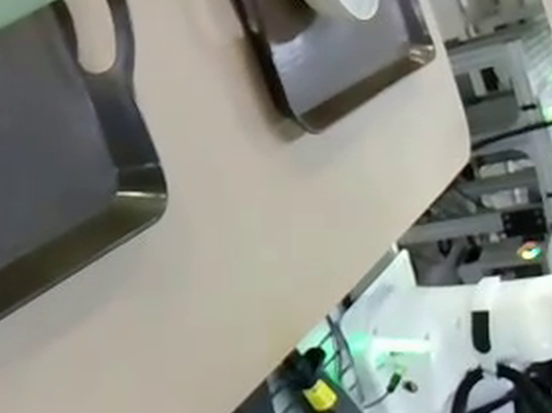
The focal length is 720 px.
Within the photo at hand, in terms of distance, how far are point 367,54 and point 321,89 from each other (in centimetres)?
12.1

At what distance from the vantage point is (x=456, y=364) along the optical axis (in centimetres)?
89.8

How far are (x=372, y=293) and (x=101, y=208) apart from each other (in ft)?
1.900

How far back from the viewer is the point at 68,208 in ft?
1.444

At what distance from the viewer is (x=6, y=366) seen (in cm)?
39.2

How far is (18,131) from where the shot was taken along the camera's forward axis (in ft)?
1.381

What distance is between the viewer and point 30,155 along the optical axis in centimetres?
42.7

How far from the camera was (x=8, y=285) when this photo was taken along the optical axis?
1.238 ft

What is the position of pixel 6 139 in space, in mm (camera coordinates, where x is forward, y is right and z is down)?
(412, -161, -43)

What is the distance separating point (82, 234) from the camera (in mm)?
434

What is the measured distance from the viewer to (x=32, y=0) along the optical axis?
30.8 centimetres

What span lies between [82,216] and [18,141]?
0.064m

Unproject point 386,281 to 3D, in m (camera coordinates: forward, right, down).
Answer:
(0.987, 0.155, 0.102)

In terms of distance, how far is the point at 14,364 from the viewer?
0.396 metres

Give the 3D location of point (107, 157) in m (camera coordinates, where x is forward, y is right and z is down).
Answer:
(0.479, -0.113, -0.035)
